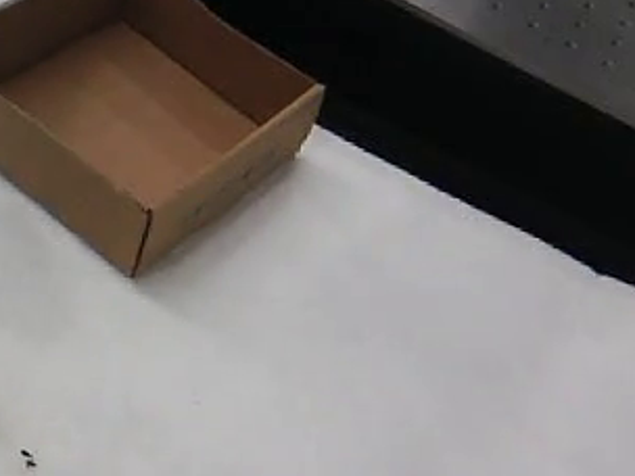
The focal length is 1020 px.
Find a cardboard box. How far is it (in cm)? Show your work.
Location: (36, 147)
Opposite edges: (4, 3), (244, 197)
Apparent size = √((244 - 4)² + (197 - 3)²) = 309 px
True size ≈ 16.0 cm
Depth = focal length × true size / apparent size = 1020 × 16.0 / 309 = 52.8 cm
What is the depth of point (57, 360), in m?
0.48
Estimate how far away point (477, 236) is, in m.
0.60
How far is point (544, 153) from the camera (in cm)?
61.8
